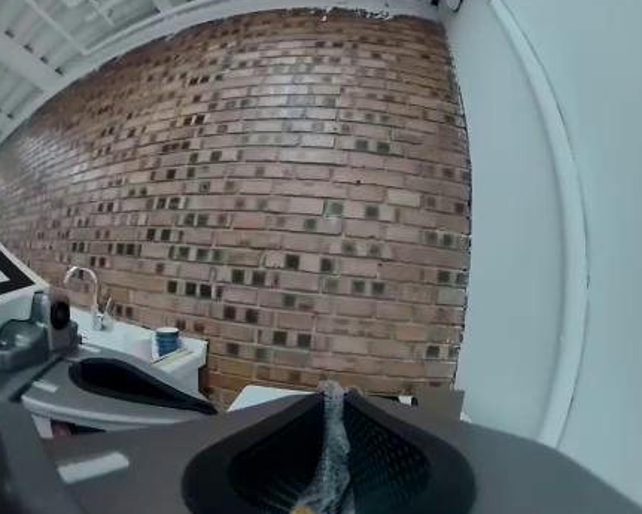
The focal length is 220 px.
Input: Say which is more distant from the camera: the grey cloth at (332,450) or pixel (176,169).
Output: My answer is pixel (176,169).
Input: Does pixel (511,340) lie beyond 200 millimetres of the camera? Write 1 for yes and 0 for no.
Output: 1
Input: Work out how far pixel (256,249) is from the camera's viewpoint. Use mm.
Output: That's 689 millimetres.
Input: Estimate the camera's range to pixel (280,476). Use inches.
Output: About 2.3 inches from the camera.
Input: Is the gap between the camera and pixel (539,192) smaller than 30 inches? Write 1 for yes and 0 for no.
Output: 1
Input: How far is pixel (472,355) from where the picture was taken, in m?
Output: Estimated at 0.514 metres.
